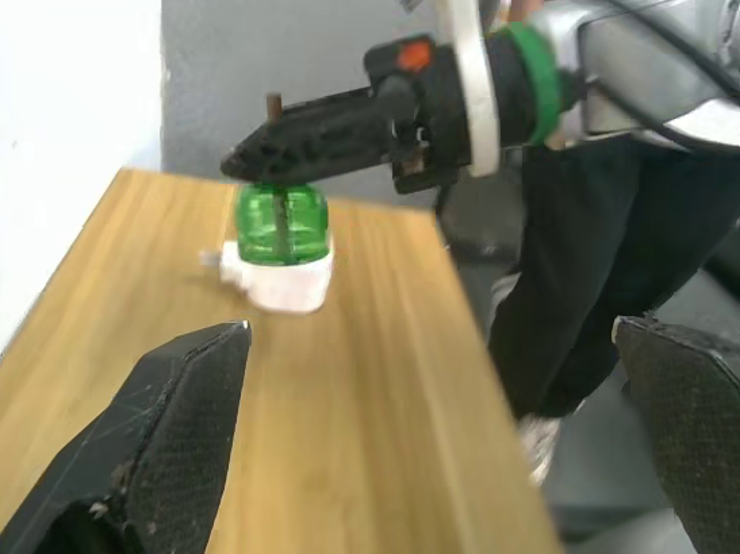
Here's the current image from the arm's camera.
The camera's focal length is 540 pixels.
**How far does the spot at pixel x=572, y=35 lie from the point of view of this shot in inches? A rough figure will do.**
The depth is 9 inches.

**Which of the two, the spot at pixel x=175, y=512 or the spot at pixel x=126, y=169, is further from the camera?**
The spot at pixel x=126, y=169 is more distant.

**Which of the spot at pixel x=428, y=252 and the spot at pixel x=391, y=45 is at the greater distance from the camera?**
The spot at pixel x=428, y=252 is further away.

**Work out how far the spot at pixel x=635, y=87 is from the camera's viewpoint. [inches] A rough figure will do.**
9 inches, roughly.

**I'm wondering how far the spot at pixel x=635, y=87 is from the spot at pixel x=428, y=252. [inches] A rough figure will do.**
It comes to 10 inches.

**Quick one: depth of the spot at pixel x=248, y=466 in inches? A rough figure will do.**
The depth is 10 inches.

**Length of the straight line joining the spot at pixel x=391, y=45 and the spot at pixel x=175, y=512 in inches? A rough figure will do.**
Roughly 8 inches.

